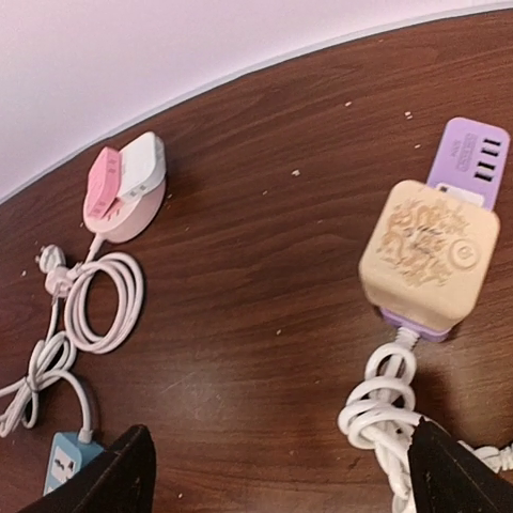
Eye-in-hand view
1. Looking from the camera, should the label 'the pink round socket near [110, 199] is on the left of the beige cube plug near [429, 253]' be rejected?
no
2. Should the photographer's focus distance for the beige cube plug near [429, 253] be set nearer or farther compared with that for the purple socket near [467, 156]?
nearer
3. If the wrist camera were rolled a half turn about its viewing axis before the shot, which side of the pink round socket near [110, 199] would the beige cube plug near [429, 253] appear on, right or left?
left
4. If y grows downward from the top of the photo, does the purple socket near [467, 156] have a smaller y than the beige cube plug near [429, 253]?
yes
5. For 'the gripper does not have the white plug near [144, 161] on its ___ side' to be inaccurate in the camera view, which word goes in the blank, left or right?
left
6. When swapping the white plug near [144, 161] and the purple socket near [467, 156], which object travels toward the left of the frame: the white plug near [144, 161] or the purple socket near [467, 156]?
the purple socket
